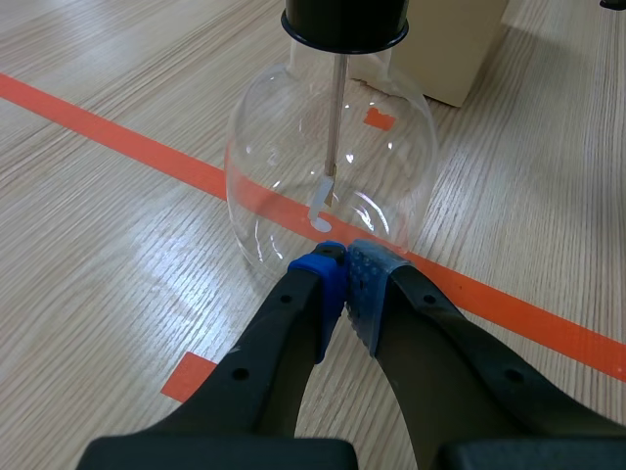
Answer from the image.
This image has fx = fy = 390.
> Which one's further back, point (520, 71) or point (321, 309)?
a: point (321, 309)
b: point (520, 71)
b: point (520, 71)
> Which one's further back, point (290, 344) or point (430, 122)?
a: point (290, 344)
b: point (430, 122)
b: point (430, 122)
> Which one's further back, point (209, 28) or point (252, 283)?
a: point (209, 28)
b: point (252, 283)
a: point (209, 28)
